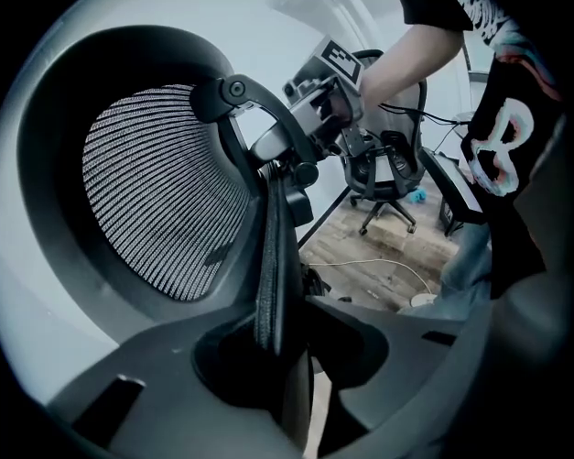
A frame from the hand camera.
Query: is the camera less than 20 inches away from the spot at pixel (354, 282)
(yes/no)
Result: no
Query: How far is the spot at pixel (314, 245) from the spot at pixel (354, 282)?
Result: 19 inches
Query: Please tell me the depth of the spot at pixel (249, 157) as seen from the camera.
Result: 5 inches
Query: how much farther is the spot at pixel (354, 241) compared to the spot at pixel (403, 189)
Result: 17 inches
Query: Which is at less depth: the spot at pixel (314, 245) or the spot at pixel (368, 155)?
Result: the spot at pixel (368, 155)
